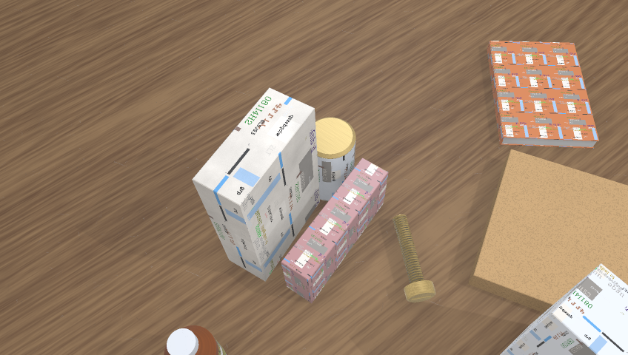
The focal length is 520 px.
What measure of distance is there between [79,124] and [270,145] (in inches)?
17.93

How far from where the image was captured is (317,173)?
2.232 ft

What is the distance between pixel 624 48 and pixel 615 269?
1.454ft

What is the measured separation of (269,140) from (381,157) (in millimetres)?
284

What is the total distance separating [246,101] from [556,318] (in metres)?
0.577

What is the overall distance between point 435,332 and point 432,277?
72 mm

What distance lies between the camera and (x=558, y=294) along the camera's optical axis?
63.2 cm

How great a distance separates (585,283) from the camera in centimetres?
46.3

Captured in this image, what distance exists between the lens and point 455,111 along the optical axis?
82.9 cm

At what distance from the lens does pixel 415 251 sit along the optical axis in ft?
2.232

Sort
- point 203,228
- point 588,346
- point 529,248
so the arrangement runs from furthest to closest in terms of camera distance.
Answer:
1. point 203,228
2. point 529,248
3. point 588,346

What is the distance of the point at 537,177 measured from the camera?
72.0 centimetres

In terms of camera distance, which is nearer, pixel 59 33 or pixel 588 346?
pixel 588 346

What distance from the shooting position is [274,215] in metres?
0.607

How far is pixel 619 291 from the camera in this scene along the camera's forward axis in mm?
458

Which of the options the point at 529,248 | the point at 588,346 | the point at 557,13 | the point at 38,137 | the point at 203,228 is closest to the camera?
the point at 588,346

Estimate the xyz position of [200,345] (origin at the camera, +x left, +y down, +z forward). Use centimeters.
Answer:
(12.0, 17.8, 54.5)

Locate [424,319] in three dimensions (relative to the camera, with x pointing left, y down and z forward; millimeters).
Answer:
(-141, 182, 656)

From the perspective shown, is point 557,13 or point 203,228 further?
point 557,13

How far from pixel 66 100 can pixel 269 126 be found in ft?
1.618

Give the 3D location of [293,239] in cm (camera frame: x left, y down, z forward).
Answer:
(2.8, 8.6, 71.8)

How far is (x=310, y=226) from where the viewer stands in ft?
2.082

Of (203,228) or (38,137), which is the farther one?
(38,137)
